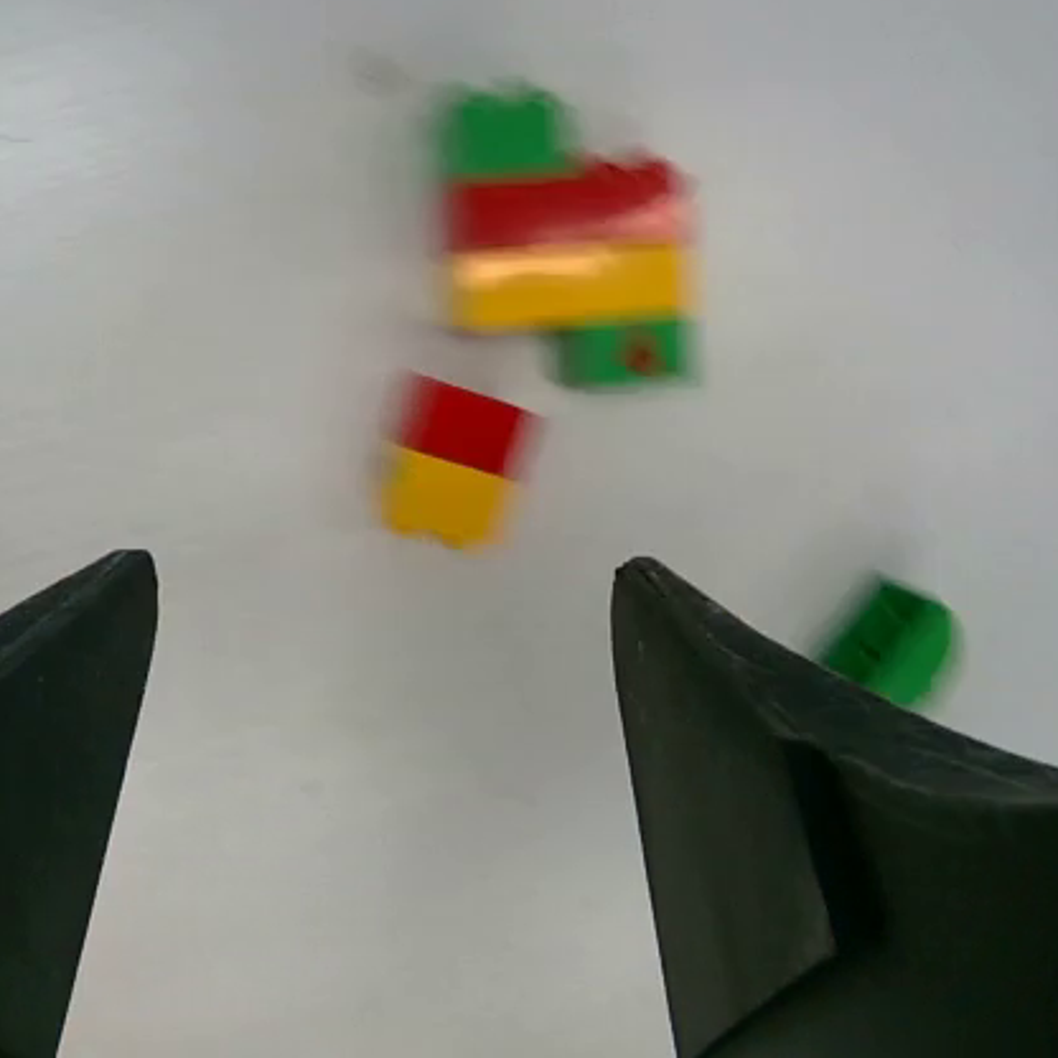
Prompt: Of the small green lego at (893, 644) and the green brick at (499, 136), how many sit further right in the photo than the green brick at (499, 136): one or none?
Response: One.

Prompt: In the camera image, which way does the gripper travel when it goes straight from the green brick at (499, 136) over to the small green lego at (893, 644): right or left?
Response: Right.

